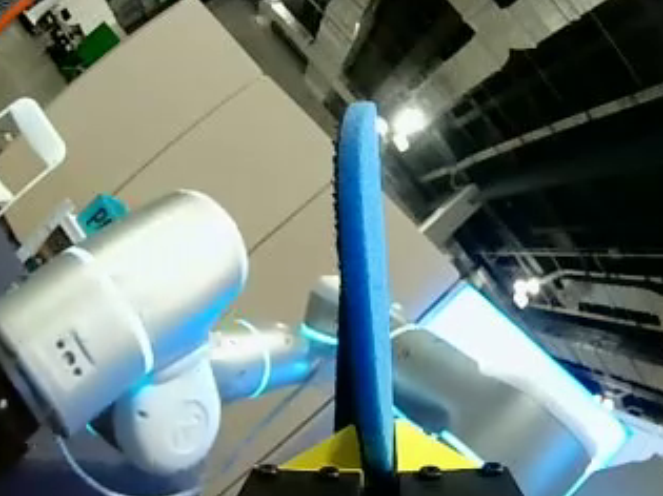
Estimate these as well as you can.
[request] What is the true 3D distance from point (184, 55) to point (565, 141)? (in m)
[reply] 5.333 m
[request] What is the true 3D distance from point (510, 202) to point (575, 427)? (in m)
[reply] 7.481 m
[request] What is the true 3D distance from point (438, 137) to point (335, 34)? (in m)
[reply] 2.733 m
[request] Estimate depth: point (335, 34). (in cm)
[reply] 759.4 cm
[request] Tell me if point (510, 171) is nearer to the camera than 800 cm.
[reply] yes
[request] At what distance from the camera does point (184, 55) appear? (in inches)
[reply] 90.6 in
